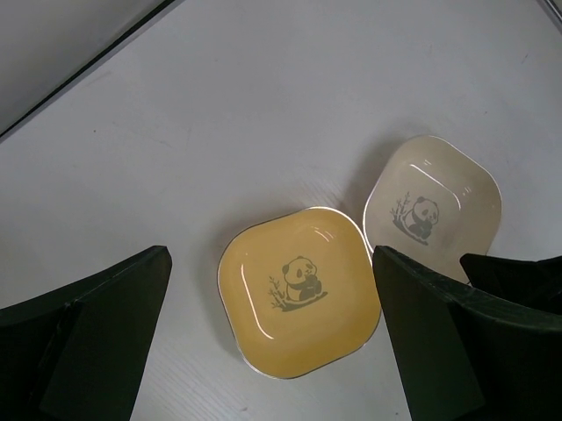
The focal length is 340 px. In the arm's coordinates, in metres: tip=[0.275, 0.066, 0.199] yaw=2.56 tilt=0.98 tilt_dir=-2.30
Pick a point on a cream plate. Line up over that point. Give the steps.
Cream plate: at (434, 206)
Where the gripper would land: (237, 247)
Gap right in the image ≈ 0.214 m
Gap up in the image ≈ 0.042 m
Image right, in the arm's axes = (cos(yaw), sin(yaw)) = (cos(2.56), sin(2.56)) = (-0.836, 0.549)
Image up, in the arm's axes = (-sin(yaw), cos(yaw)) = (-0.549, -0.836)
Move = gap right * image right + gap up * image up = 0.214 * (-0.836, 0.549) + 0.042 * (-0.549, -0.836) = (-0.202, 0.082) m
New position = tip + move = (0.275, 0.066) + (-0.202, 0.082) = (0.073, 0.148) m
Distance to move = sqrt((-0.202)^2 + 0.082^2) = 0.218 m
Lined up before the move (within 0.02 m)? 0.218 >= 0.02, so no
